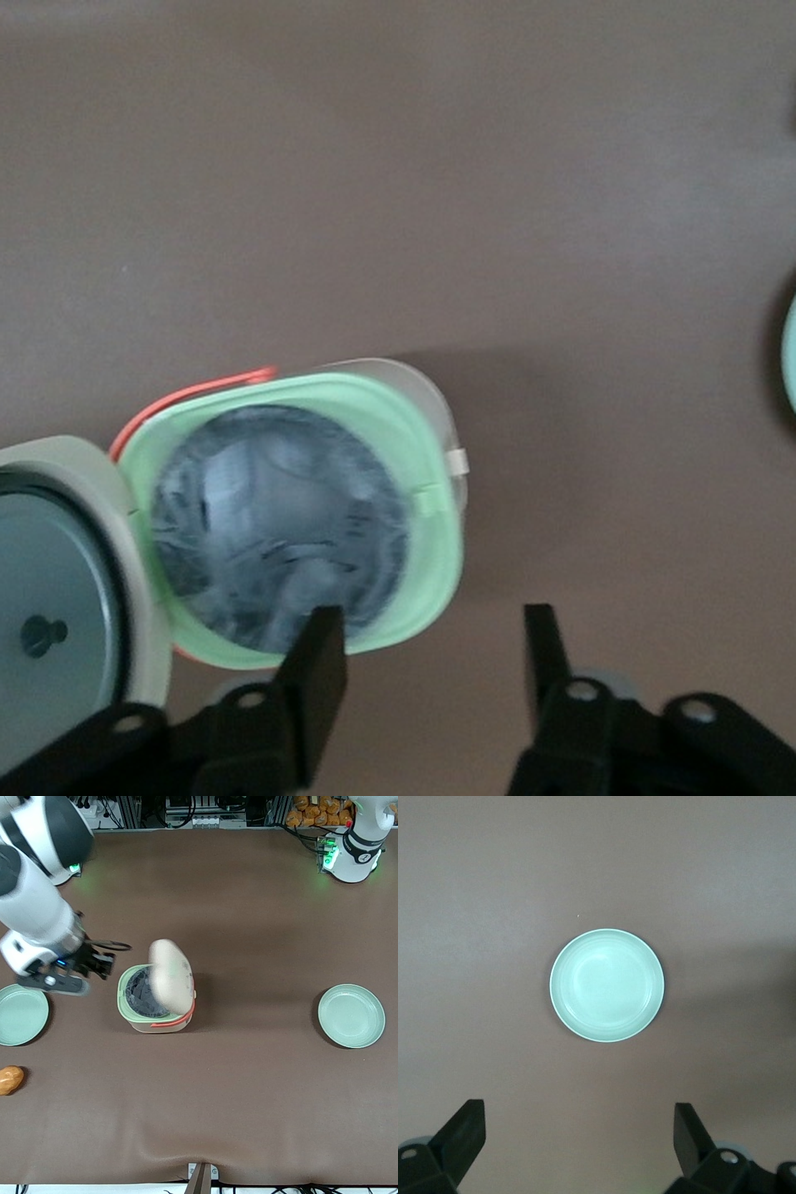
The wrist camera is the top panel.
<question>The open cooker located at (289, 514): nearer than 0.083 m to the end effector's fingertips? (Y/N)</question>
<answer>N.</answer>
